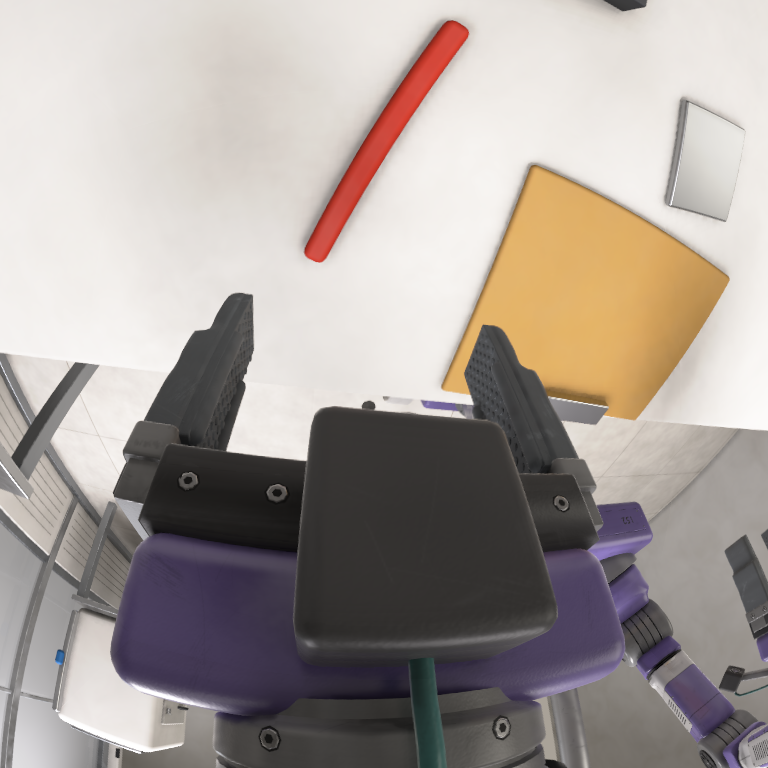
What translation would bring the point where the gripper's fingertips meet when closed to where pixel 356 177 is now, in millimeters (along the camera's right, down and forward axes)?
(-11, -115, 65)

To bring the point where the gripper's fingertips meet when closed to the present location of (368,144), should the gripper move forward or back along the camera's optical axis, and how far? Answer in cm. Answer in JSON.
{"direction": "forward", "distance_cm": 5.1}

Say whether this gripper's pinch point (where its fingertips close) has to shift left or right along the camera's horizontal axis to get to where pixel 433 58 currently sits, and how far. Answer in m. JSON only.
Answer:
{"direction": "right", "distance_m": 0.038}

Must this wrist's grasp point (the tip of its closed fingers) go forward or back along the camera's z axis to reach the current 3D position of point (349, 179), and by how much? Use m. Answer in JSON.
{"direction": "forward", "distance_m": 0.066}

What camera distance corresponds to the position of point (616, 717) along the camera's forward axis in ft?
7.230

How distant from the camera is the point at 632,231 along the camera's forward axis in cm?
25.0

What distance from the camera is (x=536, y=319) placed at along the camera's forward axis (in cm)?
30.8

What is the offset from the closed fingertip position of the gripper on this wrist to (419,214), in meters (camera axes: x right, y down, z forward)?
(0.033, -0.102, 0.097)

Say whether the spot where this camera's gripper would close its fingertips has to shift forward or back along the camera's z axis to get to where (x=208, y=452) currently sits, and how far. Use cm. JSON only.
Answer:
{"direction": "back", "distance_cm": 8.7}

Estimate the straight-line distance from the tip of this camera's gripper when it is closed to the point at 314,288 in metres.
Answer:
0.151

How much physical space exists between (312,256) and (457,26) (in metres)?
0.190

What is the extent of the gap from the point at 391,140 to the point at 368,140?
1.5 centimetres

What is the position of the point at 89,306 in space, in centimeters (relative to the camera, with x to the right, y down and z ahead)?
(-28.0, -7.4, 27.7)

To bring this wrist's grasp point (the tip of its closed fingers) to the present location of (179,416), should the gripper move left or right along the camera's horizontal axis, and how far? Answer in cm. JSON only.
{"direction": "left", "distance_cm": 4.5}

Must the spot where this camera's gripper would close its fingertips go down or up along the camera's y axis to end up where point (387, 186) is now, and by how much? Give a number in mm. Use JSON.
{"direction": "up", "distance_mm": 118}

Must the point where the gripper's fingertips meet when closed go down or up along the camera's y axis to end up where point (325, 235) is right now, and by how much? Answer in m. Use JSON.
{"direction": "up", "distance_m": 0.083}

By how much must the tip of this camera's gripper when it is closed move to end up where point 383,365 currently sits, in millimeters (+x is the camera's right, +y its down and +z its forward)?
(7, 4, 187)

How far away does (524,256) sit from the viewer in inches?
10.58

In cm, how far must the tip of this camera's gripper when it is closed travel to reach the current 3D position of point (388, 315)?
15.7
